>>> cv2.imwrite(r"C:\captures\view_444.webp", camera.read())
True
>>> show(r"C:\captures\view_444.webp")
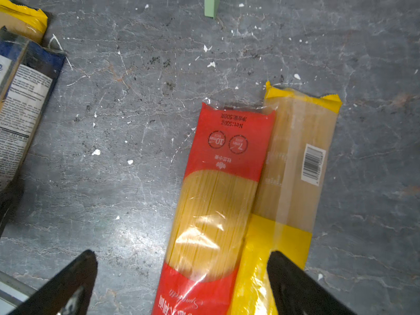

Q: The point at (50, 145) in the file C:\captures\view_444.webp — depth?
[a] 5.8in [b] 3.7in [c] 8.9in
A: c
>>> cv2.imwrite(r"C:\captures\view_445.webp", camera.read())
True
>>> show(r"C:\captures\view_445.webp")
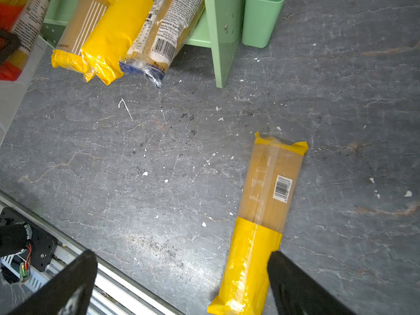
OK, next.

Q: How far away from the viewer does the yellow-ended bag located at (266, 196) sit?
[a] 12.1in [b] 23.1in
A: a
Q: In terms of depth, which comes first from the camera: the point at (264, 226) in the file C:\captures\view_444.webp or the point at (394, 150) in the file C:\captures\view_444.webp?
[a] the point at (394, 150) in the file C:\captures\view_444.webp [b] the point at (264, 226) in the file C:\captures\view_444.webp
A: b
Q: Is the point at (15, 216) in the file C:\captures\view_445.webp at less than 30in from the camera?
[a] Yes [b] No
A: a
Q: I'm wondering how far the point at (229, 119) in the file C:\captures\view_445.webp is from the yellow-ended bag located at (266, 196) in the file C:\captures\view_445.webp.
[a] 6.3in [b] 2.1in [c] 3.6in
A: a
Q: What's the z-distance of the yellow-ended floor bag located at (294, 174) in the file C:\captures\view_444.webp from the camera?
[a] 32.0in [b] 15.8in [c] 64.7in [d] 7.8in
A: d
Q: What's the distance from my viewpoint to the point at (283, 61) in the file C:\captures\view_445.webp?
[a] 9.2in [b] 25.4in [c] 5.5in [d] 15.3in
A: d
